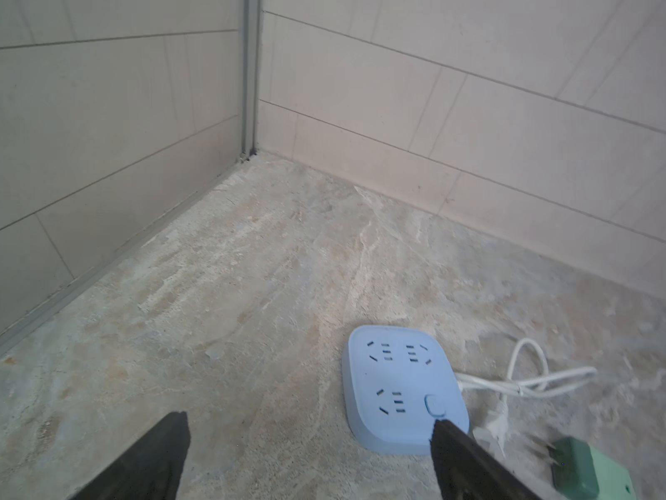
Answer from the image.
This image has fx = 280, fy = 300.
Point x=88, y=153 and point x=578, y=330: which one is nearer to the camera?
Answer: Point x=88, y=153
Point x=512, y=337 and point x=69, y=239: which one is nearer to the camera?
Answer: Point x=69, y=239
Point x=182, y=123 and point x=22, y=195: which one is nearer to the camera?
Answer: Point x=22, y=195
From the camera, how far is point x=279, y=422?
Answer: 0.219 m
How far is it from point x=88, y=153 over to point x=182, y=123?
Answer: 0.147 m
Between point x=279, y=422 and point x=69, y=239, what's the distance?
Answer: 0.303 m
